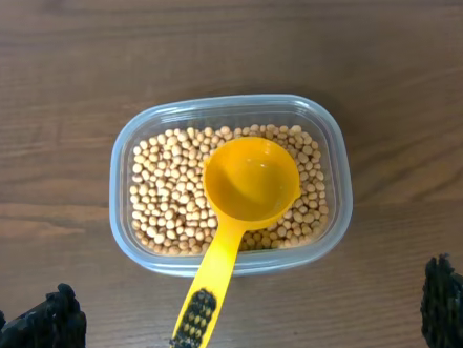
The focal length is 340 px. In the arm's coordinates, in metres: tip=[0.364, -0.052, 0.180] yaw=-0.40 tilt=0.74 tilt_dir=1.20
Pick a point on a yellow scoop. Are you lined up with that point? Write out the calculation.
Yellow scoop: pixel (251, 175)
Going straight down, the gripper lands at: (248, 302)
Error right in the picture: about 0.003 m
Error up in the picture: about 0.087 m
Picture right, in the arm's axes = (cos(yaw), sin(yaw)) = (cos(-0.40), sin(-0.40)) = (0.921, -0.389)
Picture up, in the arm's axes = (-sin(yaw), cos(yaw)) = (0.389, 0.921)
Move = error right * picture right + error up * picture up = 0.003 * (0.921, -0.389) + 0.087 * (0.389, 0.921) = (0.037, 0.079) m
Goal = tip + move = (0.364, -0.052) + (0.037, 0.079) = (0.401, 0.027) m
Length of the move = sqrt(0.037^2 + 0.079^2) = 0.087 m
Lined up (within 0.02 m)? 0.087 >= 0.02, so no
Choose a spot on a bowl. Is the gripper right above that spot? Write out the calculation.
Bowl: pixel (241, 110)
Going straight down, the gripper lands at: (248, 302)
Error right in the picture: about -0.004 m
Error up in the picture: about 0.132 m
Picture right, in the arm's axes = (cos(yaw), sin(yaw)) = (cos(-0.40), sin(-0.40)) = (0.921, -0.389)
Picture up, in the arm's axes = (-sin(yaw), cos(yaw)) = (0.389, 0.921)
Move = error right * picture right + error up * picture up = -0.004 * (0.921, -0.389) + 0.132 * (0.389, 0.921) = (0.048, 0.123) m
Goal = tip + move = (0.364, -0.052) + (0.048, 0.123) = (0.412, 0.071) m
Length of the move = sqrt(0.048^2 + 0.123^2) = 0.132 m
Lined up (within 0.02 m)? 0.132 >= 0.02, so no
